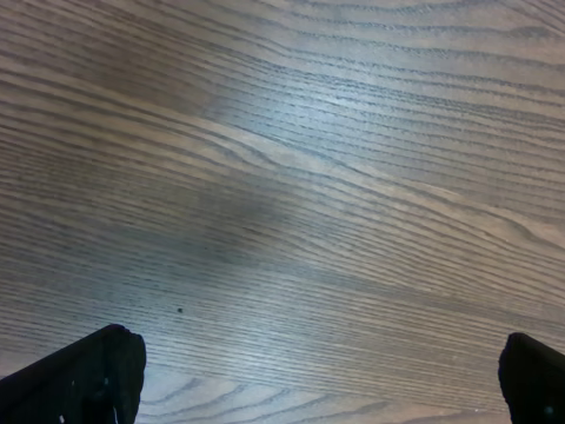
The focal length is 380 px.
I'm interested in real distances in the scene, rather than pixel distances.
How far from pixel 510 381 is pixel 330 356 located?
0.629 ft

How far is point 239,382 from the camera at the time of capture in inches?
10.31

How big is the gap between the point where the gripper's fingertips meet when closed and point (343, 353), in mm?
188

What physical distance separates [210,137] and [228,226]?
54 mm

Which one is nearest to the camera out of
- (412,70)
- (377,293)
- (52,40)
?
(52,40)

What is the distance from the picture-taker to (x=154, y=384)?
25.4cm

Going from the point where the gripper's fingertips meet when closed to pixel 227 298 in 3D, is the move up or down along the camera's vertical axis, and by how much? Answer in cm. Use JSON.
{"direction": "down", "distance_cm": 2.1}

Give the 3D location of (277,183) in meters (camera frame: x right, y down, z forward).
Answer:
(-0.003, -0.017, 0.233)

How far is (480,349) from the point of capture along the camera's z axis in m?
0.283

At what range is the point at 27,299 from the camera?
0.231 metres

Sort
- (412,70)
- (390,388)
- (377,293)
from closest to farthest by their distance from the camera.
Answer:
(412,70) < (377,293) < (390,388)

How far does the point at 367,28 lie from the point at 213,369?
9.20 inches

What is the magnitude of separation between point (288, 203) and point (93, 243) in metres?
0.114

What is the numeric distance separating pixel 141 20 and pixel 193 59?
3.0 cm

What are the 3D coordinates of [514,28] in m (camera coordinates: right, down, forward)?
(0.147, -0.116, 0.227)

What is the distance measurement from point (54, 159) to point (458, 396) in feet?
1.062

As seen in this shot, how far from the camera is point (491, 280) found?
26.9 centimetres

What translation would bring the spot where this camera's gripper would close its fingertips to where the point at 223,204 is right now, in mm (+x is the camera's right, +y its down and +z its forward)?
(-43, -38, 137)

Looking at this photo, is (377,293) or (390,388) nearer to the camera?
(377,293)

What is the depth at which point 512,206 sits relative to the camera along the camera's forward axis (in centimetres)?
25.7

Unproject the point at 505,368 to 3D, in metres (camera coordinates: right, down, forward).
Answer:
(0.055, 0.038, 0.088)

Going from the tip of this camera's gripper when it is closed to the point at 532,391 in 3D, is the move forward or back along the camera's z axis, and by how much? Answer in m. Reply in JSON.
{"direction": "back", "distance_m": 0.018}

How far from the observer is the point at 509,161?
0.248 m

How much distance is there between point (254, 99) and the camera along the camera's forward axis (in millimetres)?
219

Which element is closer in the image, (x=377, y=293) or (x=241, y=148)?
(x=241, y=148)

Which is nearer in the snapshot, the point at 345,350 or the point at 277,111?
the point at 277,111

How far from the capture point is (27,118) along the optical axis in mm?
209
